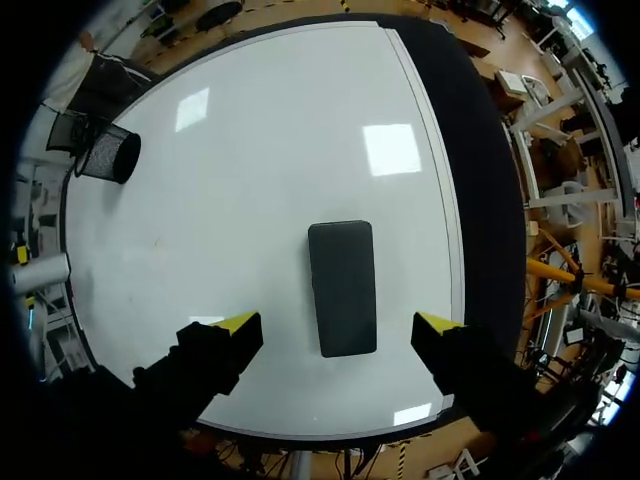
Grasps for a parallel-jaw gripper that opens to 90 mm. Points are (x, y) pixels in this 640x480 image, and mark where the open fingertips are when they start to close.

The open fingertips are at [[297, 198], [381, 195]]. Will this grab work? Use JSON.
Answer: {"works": false, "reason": "misses"}

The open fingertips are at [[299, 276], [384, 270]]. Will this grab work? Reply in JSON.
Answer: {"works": true}

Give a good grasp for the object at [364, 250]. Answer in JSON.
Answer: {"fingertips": [[304, 287], [382, 281]]}

